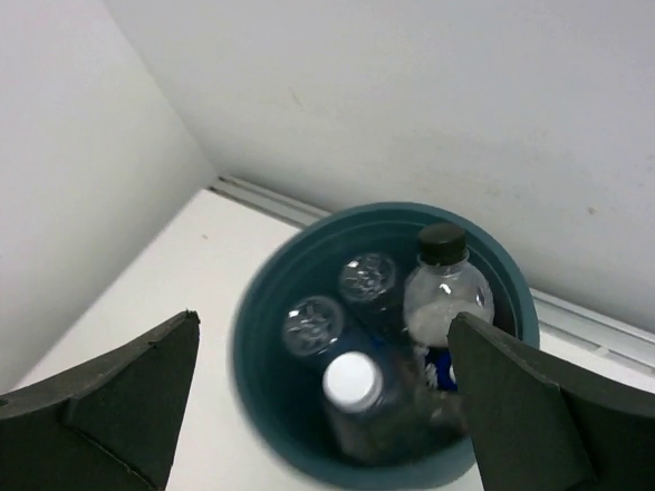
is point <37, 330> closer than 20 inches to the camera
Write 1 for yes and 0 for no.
0
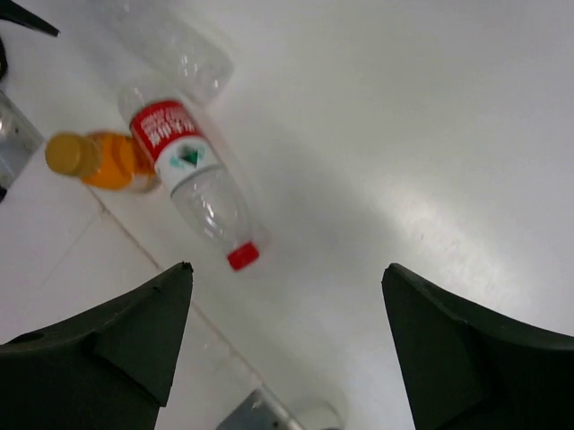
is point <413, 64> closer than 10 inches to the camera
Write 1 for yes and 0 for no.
0
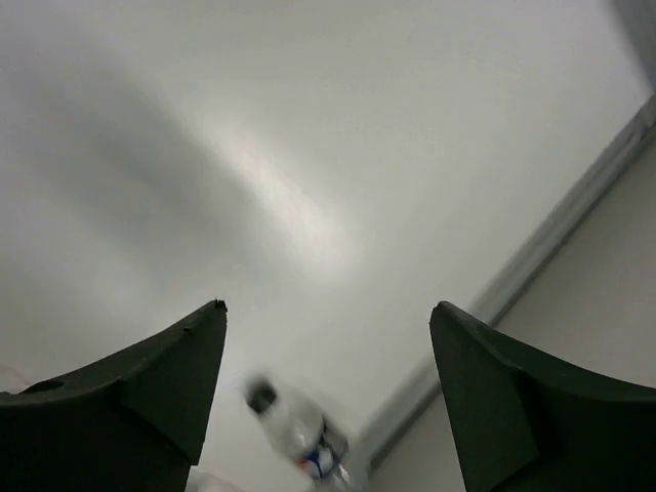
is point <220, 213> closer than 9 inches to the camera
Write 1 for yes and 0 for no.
0
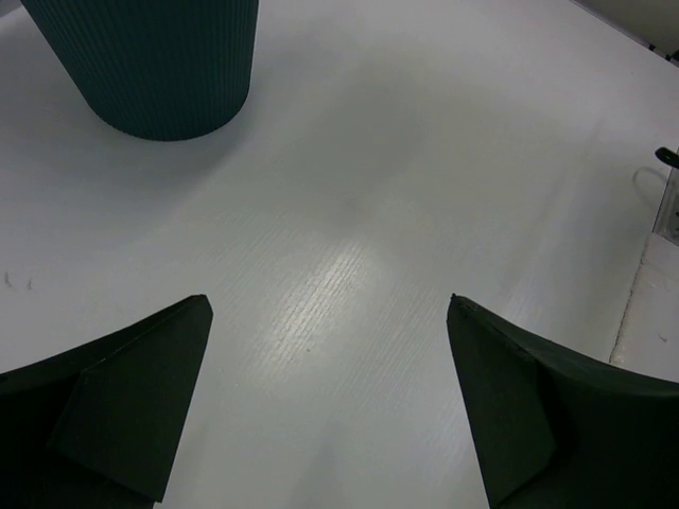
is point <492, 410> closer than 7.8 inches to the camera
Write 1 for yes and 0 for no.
1
